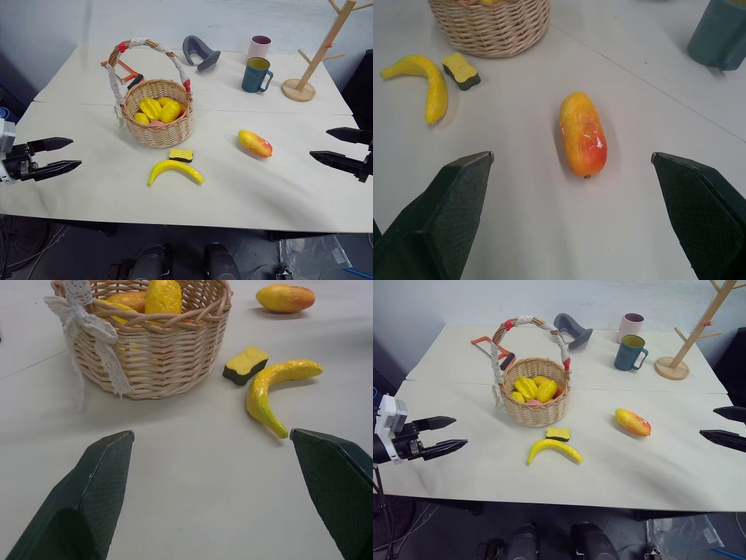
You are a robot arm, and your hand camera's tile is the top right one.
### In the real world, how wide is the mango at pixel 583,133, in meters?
Looks like 0.050 m.

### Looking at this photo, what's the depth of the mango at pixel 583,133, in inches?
That's 10.3 in.

